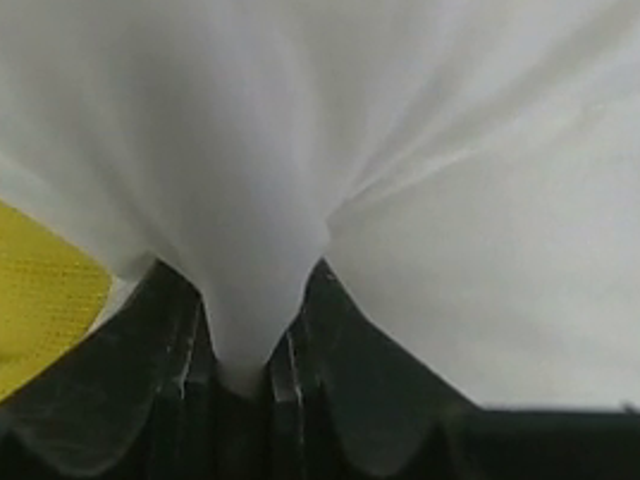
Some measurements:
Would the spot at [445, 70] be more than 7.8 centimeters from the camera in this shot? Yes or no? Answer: yes
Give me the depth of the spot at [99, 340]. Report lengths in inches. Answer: ~3.9 inches
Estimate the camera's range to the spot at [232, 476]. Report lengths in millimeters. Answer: ~119 millimeters
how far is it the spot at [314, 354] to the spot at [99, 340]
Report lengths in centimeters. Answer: ~2.2 centimeters
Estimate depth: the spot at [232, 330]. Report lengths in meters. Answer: ~0.118 meters
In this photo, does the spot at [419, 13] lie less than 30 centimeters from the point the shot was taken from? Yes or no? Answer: yes
